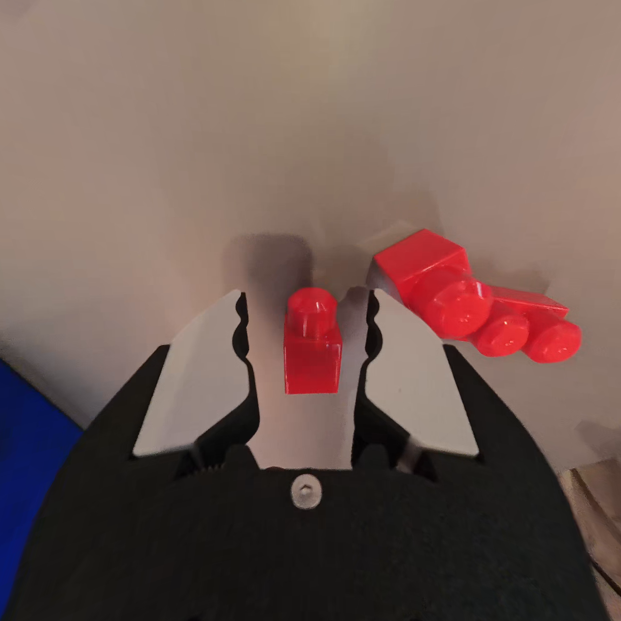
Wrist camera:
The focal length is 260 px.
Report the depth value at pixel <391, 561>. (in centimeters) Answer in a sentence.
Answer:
The range from the camera to pixel <391, 561> is 4.1 cm.
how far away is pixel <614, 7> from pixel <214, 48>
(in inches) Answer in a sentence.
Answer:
The distance from pixel <214, 48> to pixel <614, 7> is 6.2 in.
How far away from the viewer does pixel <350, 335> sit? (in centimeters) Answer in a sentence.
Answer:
The distance from the camera to pixel <350, 335> is 17.4 cm.
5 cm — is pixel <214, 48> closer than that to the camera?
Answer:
No
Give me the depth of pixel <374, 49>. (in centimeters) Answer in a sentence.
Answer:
In camera coordinates, pixel <374, 49> has a depth of 10.5 cm.
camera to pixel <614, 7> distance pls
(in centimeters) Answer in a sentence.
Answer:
In this image, the depth of pixel <614, 7> is roughly 10.2 cm.
